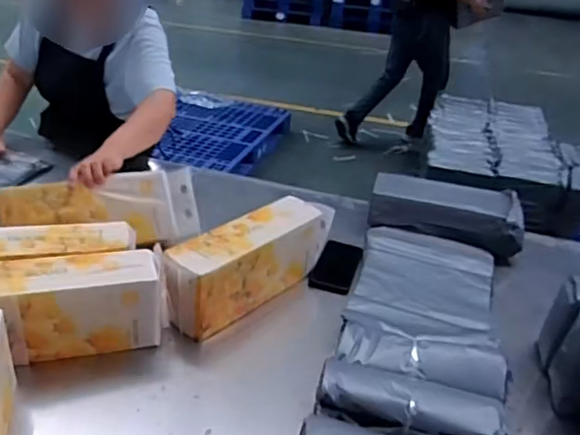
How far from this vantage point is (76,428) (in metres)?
0.720

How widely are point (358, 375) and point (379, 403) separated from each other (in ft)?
0.157

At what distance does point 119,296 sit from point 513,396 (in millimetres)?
604

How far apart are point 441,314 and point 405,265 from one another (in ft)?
0.445

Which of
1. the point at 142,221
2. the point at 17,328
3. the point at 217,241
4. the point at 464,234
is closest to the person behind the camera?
the point at 17,328

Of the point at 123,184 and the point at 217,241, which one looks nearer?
the point at 217,241

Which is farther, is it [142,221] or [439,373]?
[142,221]

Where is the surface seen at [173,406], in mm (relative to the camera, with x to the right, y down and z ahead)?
(-162, 264, 778)

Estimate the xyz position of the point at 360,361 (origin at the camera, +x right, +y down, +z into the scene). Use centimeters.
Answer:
(9.9, 20.7, 82.4)

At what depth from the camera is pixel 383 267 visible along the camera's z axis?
3.711ft

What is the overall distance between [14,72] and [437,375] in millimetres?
1325

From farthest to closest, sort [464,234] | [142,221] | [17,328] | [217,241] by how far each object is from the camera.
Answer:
[464,234], [142,221], [217,241], [17,328]

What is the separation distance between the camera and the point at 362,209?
4.476ft

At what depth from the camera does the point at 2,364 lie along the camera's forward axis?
69.3 cm

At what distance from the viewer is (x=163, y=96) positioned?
1.246 metres

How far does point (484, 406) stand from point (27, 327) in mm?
627

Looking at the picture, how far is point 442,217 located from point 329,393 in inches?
25.05

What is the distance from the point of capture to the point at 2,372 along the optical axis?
27.08 inches

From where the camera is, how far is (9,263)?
0.814 m

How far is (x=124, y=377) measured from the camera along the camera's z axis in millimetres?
874

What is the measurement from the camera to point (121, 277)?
810 mm

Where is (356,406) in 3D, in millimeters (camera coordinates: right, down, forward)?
(85, 244, 736)

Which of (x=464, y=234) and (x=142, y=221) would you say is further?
(x=464, y=234)
